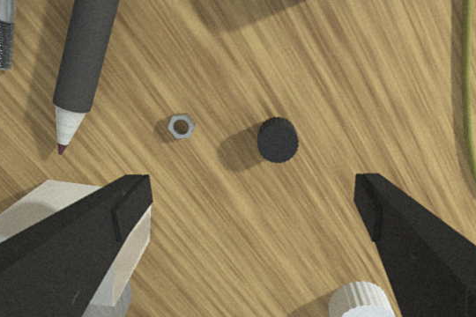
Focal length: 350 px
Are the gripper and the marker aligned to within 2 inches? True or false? false
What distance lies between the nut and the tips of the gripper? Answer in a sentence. I'd put it at 3.1 inches.
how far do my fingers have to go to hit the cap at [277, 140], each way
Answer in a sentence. Head 0.4 inches to the right, 0.1 inches up and 2.1 inches forward.
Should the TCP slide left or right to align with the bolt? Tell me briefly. My answer: left.
